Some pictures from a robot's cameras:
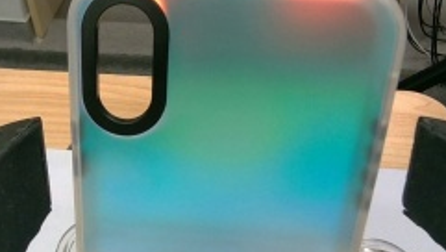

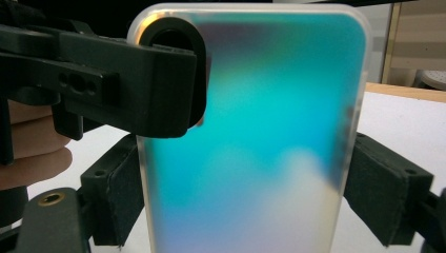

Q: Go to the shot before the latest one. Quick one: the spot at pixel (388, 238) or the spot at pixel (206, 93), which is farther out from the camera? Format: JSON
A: {"result": "spot at pixel (388, 238)"}
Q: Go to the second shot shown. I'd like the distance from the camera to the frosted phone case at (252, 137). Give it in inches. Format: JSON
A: {"result_in": 2.7}
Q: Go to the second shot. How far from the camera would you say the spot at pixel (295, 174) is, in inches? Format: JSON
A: {"result_in": 2.9}
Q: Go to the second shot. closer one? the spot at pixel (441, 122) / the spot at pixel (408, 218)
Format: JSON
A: {"result": "spot at pixel (408, 218)"}
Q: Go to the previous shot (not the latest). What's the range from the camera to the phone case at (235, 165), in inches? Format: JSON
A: {"result_in": 3.9}
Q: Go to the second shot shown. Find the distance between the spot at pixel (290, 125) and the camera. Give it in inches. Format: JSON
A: {"result_in": 2.8}
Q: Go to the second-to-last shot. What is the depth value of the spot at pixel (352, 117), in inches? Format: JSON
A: {"result_in": 3.8}
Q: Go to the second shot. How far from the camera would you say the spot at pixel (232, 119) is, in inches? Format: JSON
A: {"result_in": 2.7}
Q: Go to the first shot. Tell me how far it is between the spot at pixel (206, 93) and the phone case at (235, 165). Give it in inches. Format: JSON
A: {"result_in": 0.8}
